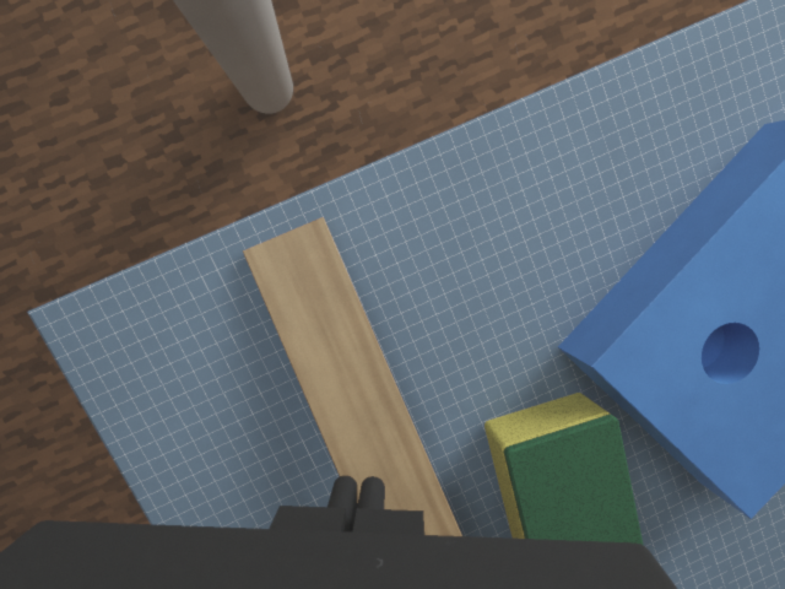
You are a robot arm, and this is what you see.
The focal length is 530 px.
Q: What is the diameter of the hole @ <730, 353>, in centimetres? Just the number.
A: 3.1
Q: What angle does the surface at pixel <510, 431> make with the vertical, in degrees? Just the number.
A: 0
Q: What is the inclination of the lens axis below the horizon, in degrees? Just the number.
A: 79
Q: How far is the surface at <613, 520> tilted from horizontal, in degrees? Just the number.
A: 0
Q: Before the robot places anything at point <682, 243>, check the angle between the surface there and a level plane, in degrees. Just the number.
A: 90
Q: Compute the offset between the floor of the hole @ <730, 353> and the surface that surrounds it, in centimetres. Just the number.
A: 2.4
